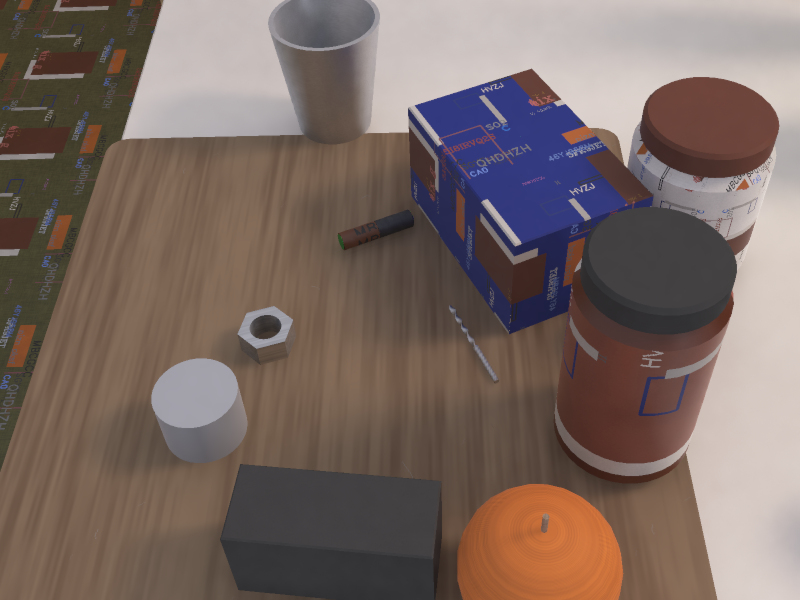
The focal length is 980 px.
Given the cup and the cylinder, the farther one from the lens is the cup.
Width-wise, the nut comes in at 1in.
